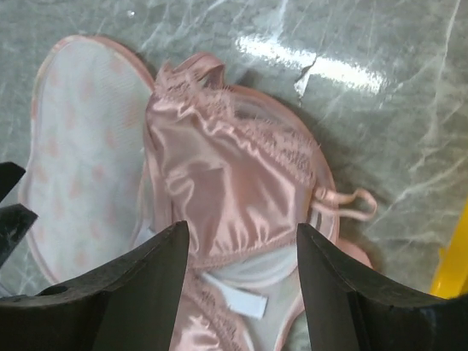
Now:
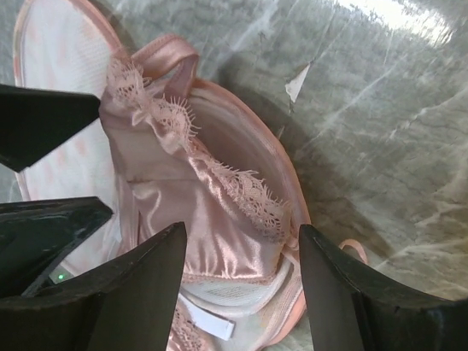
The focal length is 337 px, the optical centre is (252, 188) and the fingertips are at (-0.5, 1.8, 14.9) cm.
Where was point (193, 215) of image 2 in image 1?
[222, 200]
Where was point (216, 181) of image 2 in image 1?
[254, 144]
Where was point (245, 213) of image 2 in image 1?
[280, 164]
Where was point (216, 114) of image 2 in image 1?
[243, 109]
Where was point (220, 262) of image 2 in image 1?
[252, 234]
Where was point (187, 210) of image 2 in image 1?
[216, 196]
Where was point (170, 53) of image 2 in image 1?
[202, 66]
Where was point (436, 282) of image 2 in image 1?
[432, 213]
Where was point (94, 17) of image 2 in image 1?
[123, 54]
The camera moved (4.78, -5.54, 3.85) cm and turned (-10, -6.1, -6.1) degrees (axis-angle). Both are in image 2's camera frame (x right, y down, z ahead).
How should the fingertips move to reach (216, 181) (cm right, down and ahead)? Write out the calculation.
Same point in image 1: (254, 144)
Lens distortion: small
Corrected for the turn = (254, 144) rotated by (10, 6.1, 6.1) degrees = (299, 84)
Shift in y = 84 − 181 = -97 px
Pixels from centre = 84 − 188 = -104 px
Depth = (focal length × move down − pixels from centre × move ahead) ÷ shift = (337 × (-5.54) − (-104) × 3.85) ÷ (-97) = (-1866.98 − (-400.4)) ÷ (-97) = -1466.58 ÷ (-97) = 15.1 cm
Right of the camera = (x − centre x) × depth ÷ focal length = (216 − 252) × 15.1 ÷ 337 = -1.6 cm
Down from the camera = (y − centre y) × depth ÷ focal length = (181 − 188) × 15.1 ÷ 337 = -0.3 cm
Offset = (right, down, depth) − fingertips = (-1.6, -0.3, 15.1) − (-0.5, 1.8, 14.9) = (-1.1, -2.1, 0.2) cm
Between the fingers? no
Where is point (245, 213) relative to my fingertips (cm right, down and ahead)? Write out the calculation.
Same point in image 1: (280, 164)
Lens distortion: small
Corrected for the turn = (280, 164) rotated by (10, 6.1, 6.1) degrees = (324, 108)
Shift in y = 108 − 213 = -105 px
Pixels from centre = 108 − 188 = -80 px
Depth = (focal length × move down − pixels from centre × move ahead) ÷ shift = (337 × (-5.54) − (-80) × 3.85) ÷ (-105) = (-1866.98 − (-308)) ÷ (-105) = -1558.98 ÷ (-105) = 14.8 cm
Right of the camera = (x − centre x) × depth ÷ focal length = (245 − 252) × 14.8 ÷ 337 = -0.3 cm
Down from the camera = (y − centre y) × depth ÷ focal length = (213 − 188) × 14.8 ÷ 337 = 1.1 cm
Offset = (right, down, depth) − fingertips = (-0.3, 1.1, 14.8) − (-0.5, 1.8, 14.9) = (0.2, -0.7, -0.1) cm
Between the fingers? maybe
